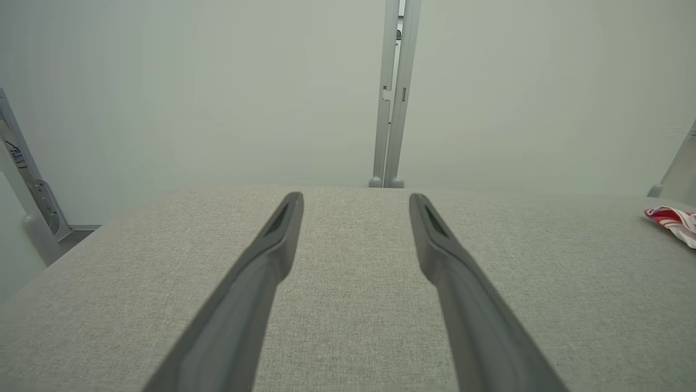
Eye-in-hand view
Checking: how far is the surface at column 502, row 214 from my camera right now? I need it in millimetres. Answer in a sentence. From the viewpoint of this photo, the surface at column 502, row 214 is 395 millimetres away.
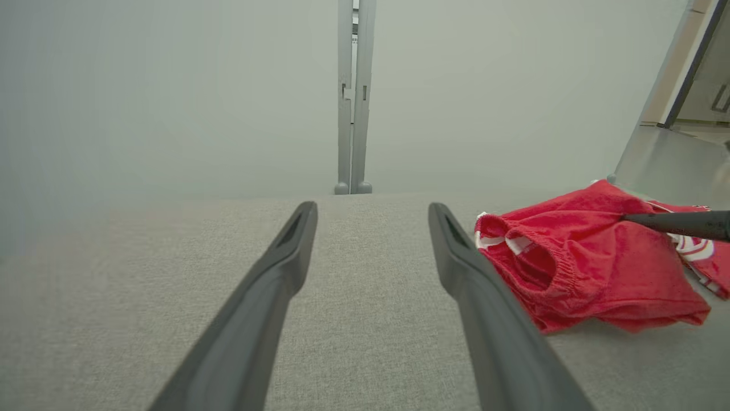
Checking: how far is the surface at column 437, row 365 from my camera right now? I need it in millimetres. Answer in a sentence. From the viewpoint of this photo, the surface at column 437, row 365 is 206 millimetres away.
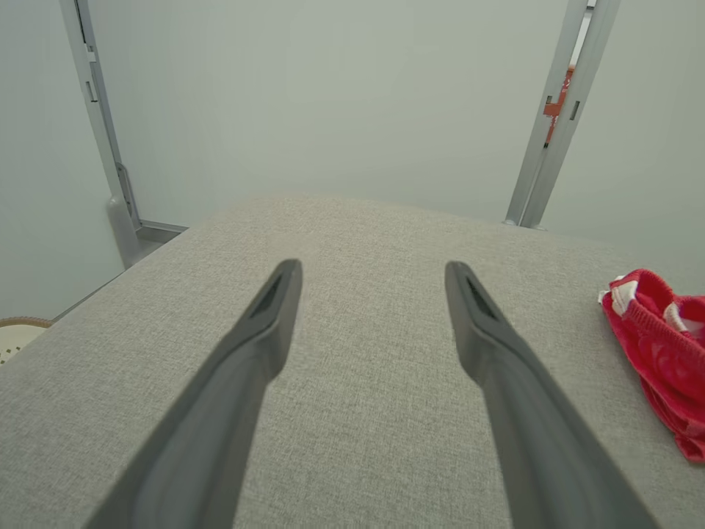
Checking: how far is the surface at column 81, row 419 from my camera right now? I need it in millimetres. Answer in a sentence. From the viewpoint of this photo, the surface at column 81, row 419 is 213 millimetres away.
